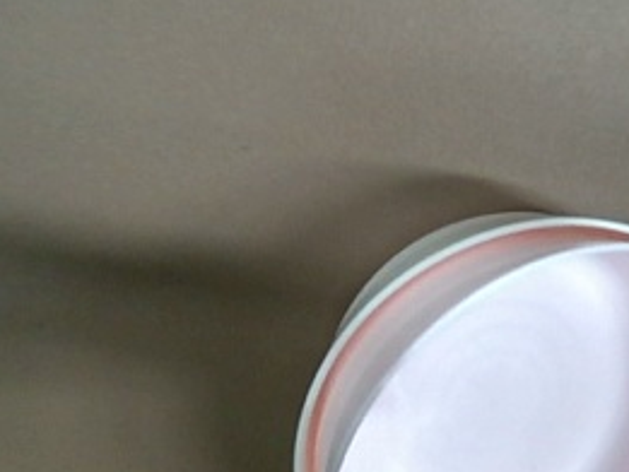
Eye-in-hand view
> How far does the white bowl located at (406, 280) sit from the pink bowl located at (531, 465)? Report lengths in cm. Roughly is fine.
7 centimeters
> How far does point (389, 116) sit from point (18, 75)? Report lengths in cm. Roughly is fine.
8 centimeters
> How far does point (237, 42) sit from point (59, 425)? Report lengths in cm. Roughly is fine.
10 centimeters
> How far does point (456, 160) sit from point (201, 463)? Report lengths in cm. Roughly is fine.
10 centimeters
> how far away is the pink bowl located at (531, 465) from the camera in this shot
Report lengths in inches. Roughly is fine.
10 inches
